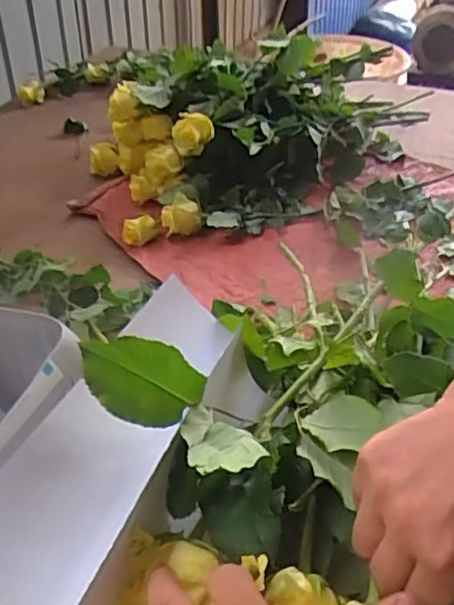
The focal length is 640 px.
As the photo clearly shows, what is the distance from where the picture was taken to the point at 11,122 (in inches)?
45.32

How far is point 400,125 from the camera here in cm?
103.5

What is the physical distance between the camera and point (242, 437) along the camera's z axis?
31.2 centimetres

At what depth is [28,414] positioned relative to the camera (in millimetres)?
445

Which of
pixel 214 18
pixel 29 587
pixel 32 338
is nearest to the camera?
pixel 29 587

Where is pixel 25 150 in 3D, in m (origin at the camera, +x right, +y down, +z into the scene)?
(-0.325, -0.245, 1.054)

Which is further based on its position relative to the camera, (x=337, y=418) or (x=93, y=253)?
(x=93, y=253)

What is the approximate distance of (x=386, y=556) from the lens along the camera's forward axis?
285 millimetres

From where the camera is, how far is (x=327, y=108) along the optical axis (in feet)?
3.087

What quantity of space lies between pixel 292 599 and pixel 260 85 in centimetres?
79.3

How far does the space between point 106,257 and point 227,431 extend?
52.5cm

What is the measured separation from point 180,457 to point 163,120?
0.667 m

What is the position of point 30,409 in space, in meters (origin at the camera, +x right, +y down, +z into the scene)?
(-0.137, 0.075, 0.448)

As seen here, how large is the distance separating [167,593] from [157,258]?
0.569 m

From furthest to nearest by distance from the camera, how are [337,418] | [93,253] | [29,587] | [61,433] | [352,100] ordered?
[352,100], [93,253], [337,418], [61,433], [29,587]

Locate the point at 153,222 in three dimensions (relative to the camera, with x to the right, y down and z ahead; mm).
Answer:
(-95, -103, 831)

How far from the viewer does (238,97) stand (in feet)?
2.931

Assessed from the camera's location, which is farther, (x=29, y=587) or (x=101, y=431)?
(x=101, y=431)

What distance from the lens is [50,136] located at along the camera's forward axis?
111.4 cm

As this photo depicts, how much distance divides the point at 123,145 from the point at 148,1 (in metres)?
1.036

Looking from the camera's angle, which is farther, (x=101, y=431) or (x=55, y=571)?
(x=101, y=431)

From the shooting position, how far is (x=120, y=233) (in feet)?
2.754

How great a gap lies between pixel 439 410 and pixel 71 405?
0.179m
